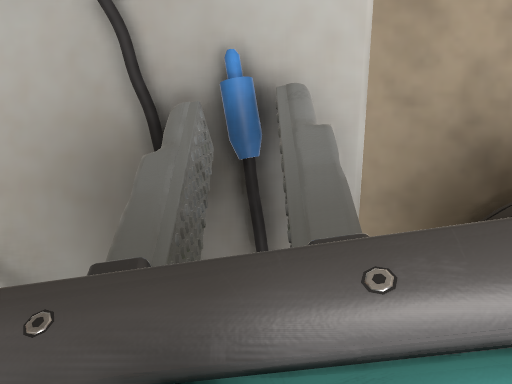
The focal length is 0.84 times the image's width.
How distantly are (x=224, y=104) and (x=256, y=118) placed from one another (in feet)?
0.044

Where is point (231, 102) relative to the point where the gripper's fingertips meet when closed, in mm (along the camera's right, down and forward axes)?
(-5, -8, 12)

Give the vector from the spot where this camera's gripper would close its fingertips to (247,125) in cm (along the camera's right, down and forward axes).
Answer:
(0.1, 0.0, 1.2)

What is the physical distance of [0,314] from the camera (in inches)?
2.68

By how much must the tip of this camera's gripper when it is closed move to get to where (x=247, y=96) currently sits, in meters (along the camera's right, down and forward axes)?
(0.001, -0.010, 0.012)

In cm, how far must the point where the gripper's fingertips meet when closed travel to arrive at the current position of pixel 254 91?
2.2

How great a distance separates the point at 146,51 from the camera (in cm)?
17.7

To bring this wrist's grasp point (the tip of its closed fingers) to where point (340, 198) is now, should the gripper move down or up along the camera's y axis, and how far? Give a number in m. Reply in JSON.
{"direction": "down", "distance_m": 0.027}

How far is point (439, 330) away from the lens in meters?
0.052

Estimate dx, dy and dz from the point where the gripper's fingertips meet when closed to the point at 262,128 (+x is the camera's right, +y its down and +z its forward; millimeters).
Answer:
(7, 0, 24)

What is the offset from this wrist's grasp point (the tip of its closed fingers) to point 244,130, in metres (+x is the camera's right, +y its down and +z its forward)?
(0.000, 0.002, 0.012)

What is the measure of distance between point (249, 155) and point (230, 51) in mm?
40

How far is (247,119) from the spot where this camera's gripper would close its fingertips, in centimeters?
1.2

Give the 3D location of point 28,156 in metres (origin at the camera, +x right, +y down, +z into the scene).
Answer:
(-0.097, -0.015, 0.185)

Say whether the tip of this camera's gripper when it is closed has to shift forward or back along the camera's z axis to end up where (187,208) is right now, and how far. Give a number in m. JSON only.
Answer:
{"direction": "back", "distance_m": 0.043}

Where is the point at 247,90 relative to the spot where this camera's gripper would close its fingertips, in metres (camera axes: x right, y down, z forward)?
(0.001, -0.013, 0.013)

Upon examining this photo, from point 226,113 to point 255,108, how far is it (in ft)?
0.037

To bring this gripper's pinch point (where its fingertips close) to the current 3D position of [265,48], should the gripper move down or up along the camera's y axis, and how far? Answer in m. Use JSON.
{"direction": "up", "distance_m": 0.032}

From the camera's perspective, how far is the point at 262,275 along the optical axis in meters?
0.064

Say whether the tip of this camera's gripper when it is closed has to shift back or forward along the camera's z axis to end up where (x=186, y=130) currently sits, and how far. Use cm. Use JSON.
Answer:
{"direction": "back", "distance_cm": 2.0}
